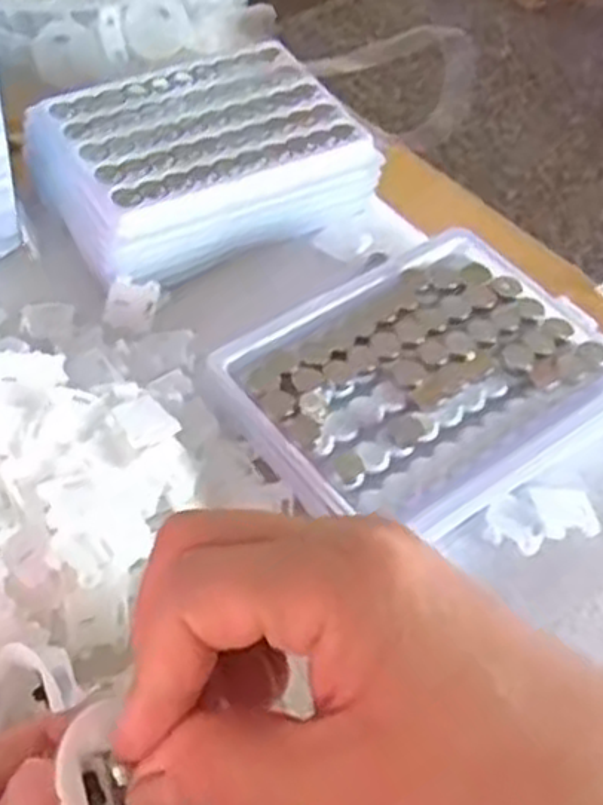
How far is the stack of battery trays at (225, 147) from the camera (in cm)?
42.8
